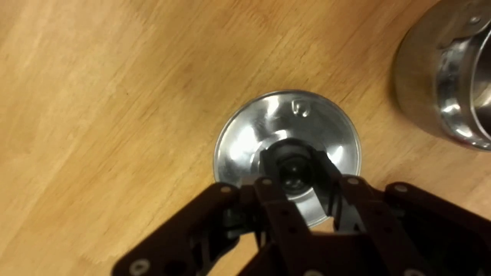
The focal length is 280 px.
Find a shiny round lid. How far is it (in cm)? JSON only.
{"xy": [289, 113], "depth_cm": 17.1}
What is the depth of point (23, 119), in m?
0.217
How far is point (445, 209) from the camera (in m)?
0.107
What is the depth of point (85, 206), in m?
0.243
